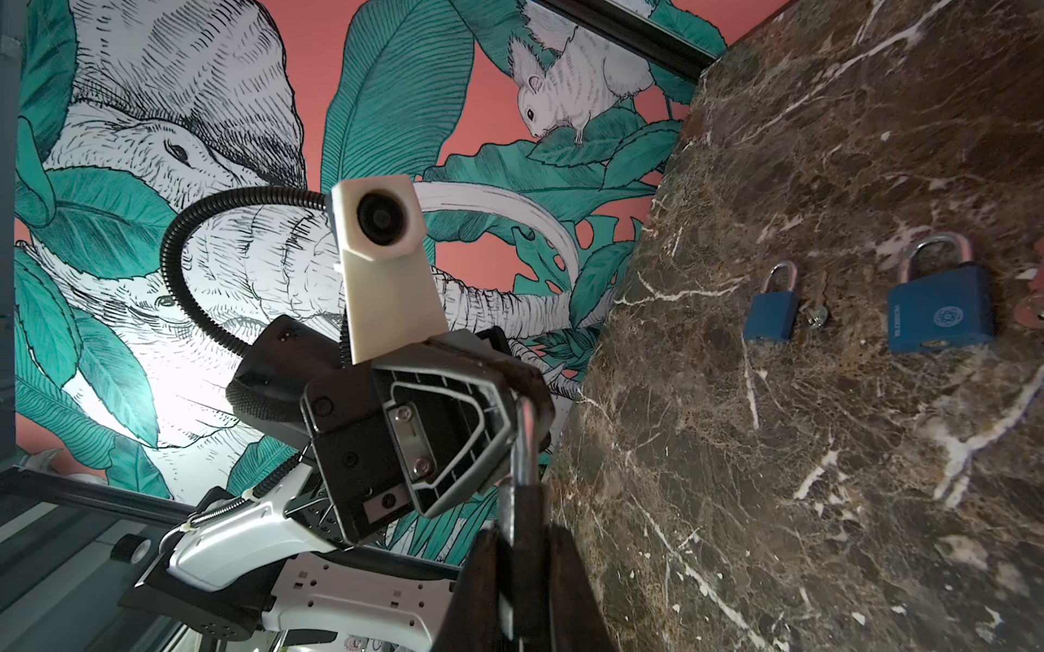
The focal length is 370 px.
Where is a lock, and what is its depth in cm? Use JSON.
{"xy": [940, 313], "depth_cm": 18.5}
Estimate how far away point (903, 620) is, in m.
0.175
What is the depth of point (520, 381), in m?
0.102
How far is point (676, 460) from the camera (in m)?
0.361
